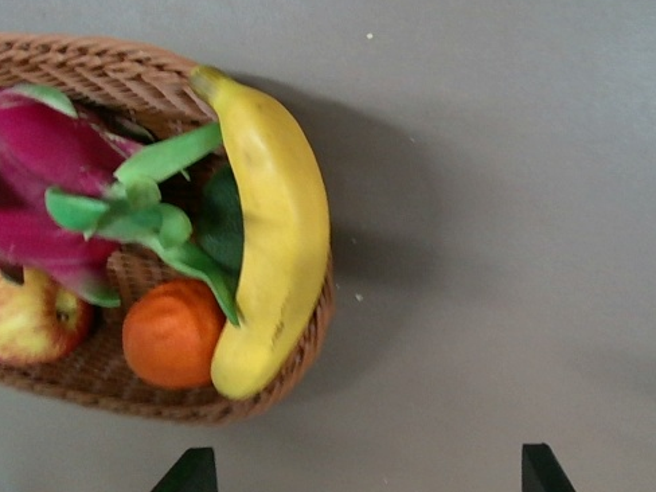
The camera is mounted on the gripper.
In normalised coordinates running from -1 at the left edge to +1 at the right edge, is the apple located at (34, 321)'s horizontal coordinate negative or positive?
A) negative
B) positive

A

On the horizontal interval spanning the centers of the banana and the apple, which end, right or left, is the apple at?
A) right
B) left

B

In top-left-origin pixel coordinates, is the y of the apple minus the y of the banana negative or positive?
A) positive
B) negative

A

